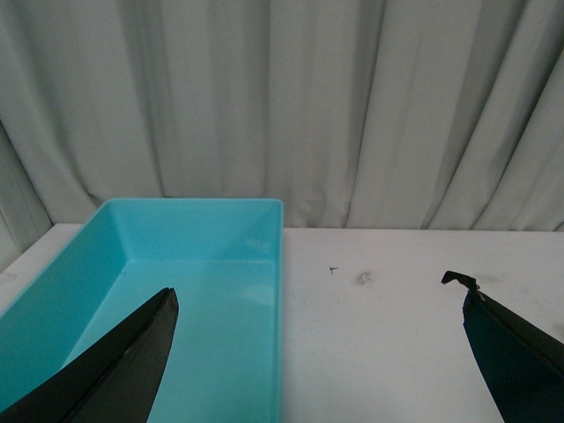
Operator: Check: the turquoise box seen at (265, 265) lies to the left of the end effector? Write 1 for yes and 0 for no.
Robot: 1
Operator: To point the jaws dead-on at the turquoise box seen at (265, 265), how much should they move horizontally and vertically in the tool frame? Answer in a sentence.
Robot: The sideways and vertical offset from the gripper's axis to the turquoise box seen at (265, 265) is 0.032 m to the left and 0.253 m down.
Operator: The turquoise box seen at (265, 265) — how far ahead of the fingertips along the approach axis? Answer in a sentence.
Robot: Along the tool axis, the turquoise box seen at (265, 265) sits beyond the tool tip by 0.336 m.
